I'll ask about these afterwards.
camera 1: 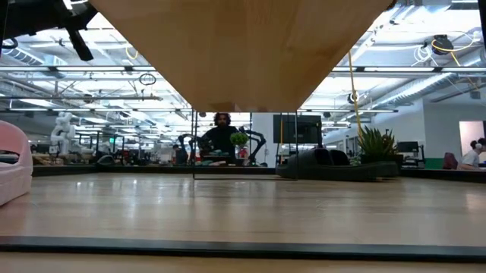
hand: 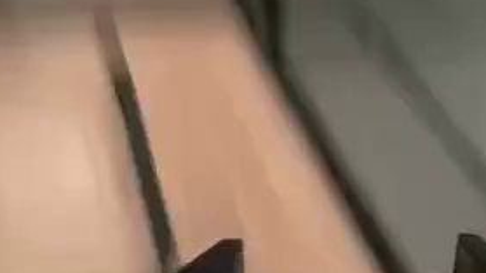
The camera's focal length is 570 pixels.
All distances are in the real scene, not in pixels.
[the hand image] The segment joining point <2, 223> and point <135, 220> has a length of 10.6 centimeters.
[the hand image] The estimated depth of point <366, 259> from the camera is 51.6 centimeters.
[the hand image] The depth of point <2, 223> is 47.7 centimeters.
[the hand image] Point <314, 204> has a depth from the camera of 54.8 centimeters.
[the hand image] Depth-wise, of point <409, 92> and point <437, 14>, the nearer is point <409, 92>.
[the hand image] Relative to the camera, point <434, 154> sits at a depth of 183.7 centimeters.
